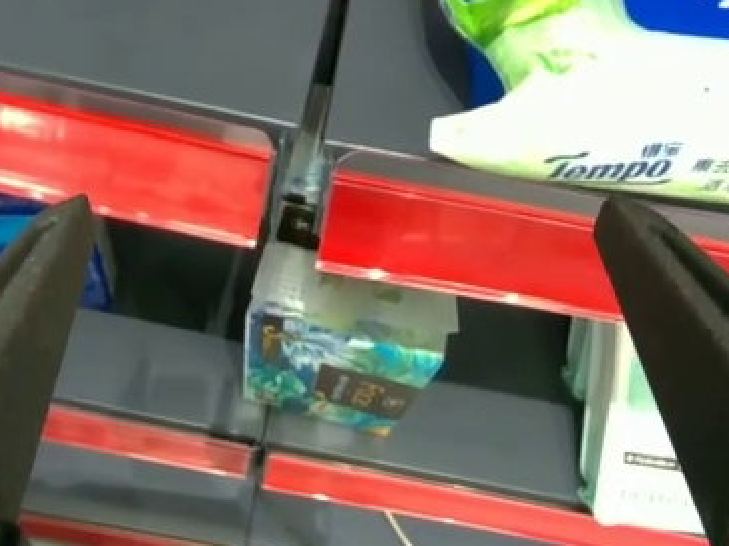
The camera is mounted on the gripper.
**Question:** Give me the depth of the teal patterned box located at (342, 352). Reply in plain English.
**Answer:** The z-distance from the camera to the teal patterned box located at (342, 352) is 46.5 centimeters.

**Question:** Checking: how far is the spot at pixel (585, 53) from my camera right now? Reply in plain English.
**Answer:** The spot at pixel (585, 53) appears at a camera distance of 20.8 centimeters.

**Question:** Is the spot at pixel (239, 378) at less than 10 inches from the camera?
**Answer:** No

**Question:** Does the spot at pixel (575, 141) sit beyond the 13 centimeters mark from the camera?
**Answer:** Yes

